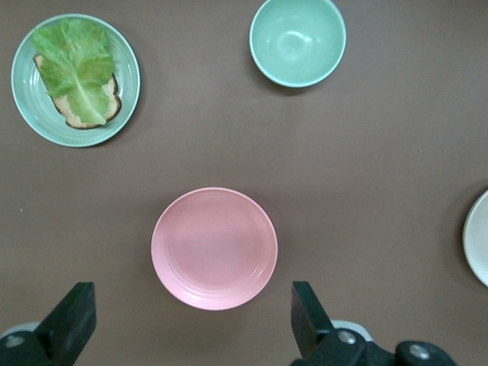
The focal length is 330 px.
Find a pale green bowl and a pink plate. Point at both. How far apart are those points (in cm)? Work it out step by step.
Pale green bowl: at (297, 37), depth ≈ 50.4 cm
Pink plate: at (214, 248), depth ≈ 54.8 cm
Offset across the image ≈ 35.3 cm
Depth offset = 54.8 - 50.4 = 4.4 cm
Distance = √(offset across the image² + depth offset²) = √(35.3² + 4.4²) = 35.6 cm
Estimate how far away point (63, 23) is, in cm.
49.6
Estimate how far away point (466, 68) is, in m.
0.51
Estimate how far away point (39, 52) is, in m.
0.52
